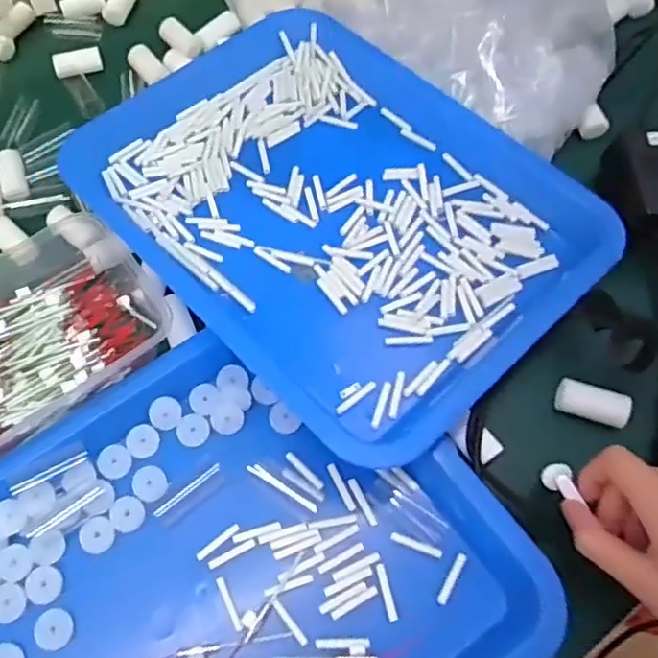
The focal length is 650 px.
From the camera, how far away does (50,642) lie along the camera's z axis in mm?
368

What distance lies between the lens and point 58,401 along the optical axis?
1.301ft

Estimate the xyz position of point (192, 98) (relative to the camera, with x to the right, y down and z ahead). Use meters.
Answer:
(-0.110, -0.187, 0.510)

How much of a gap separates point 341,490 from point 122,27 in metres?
0.460

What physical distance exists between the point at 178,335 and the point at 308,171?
0.518ft

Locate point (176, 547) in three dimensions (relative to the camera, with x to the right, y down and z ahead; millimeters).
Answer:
(-93, 132, 394)

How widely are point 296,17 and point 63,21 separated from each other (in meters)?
0.222

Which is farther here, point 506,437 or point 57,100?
point 57,100

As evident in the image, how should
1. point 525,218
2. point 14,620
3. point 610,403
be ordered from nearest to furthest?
point 14,620, point 610,403, point 525,218

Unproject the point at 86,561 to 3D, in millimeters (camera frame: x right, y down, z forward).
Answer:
(-145, 139, 385)

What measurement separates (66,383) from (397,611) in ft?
0.786

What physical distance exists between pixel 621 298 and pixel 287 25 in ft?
1.116

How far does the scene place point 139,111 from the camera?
498 mm

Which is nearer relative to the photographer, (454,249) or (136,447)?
(136,447)

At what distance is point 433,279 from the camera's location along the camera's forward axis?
1.473 ft

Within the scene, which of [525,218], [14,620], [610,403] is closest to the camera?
[14,620]

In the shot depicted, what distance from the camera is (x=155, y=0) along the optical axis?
0.597 metres

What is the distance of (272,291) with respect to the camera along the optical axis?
43.7cm

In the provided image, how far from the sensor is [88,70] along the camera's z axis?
0.552 m

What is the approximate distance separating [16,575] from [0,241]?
0.236m

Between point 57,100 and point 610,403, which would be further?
point 57,100

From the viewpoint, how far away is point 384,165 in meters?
0.499

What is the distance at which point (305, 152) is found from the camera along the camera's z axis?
0.497 m
